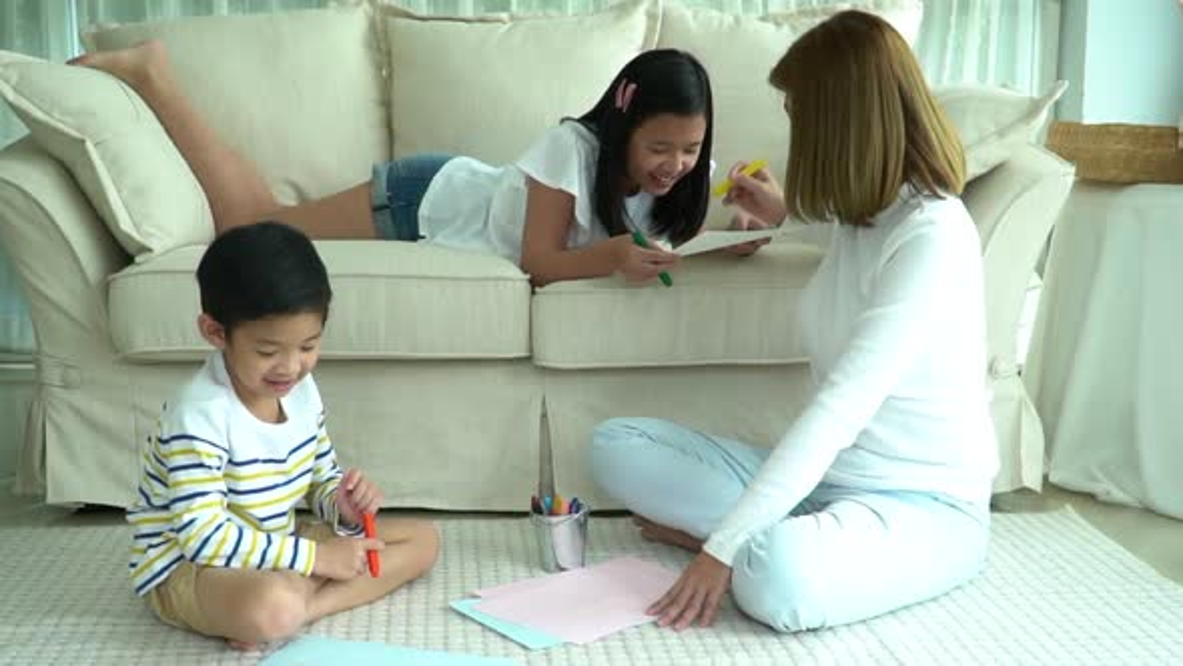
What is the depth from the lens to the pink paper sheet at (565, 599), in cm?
178.6
